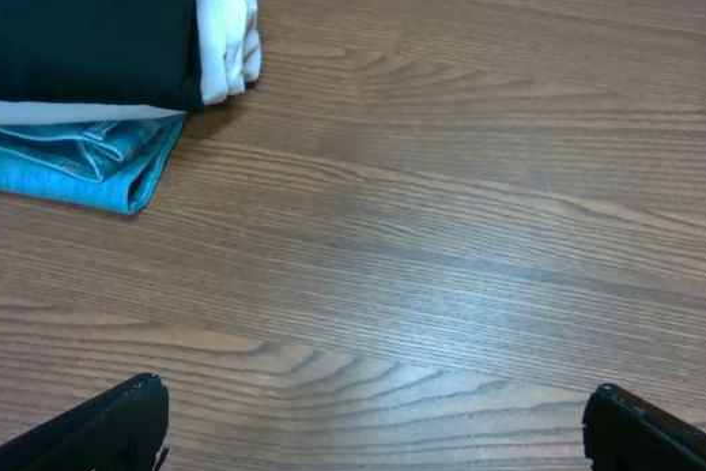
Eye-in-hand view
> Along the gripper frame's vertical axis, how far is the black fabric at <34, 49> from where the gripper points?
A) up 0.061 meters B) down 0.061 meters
A) up 0.061 meters
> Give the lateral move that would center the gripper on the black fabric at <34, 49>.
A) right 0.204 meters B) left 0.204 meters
B) left 0.204 meters
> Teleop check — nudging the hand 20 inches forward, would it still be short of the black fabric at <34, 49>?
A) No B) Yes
A) No
